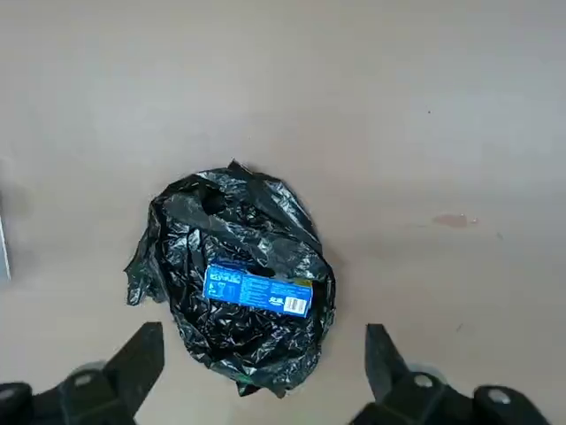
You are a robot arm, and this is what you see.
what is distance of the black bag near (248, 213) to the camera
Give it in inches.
20.3 in
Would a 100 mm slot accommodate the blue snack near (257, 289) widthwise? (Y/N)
Y
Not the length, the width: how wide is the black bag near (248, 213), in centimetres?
37.3 cm
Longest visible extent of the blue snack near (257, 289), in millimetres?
177 mm
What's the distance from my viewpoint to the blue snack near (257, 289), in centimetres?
56.3 cm
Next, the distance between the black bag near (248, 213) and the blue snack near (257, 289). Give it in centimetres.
13.3 cm
